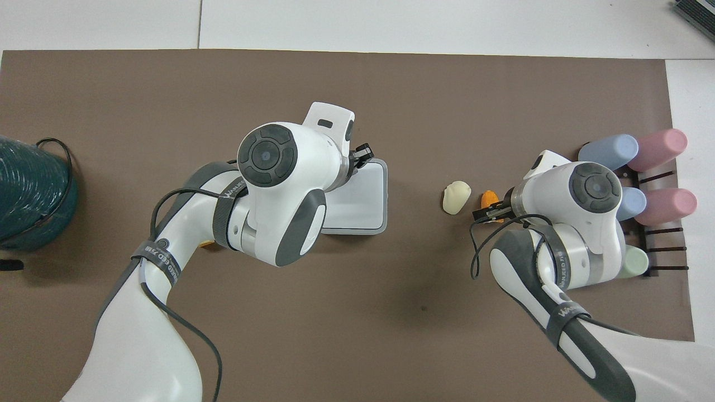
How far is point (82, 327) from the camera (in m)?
0.822
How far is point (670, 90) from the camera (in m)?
0.925
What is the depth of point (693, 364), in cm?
37.7
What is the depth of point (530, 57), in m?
0.930
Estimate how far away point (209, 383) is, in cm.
82.0
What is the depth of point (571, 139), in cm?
89.7
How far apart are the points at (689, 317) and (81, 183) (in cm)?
140.4
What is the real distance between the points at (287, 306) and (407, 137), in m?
0.474
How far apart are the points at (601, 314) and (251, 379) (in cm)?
78.5
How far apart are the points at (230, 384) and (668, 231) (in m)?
1.007
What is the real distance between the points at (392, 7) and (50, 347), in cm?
110.2
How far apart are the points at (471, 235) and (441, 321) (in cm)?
20.2
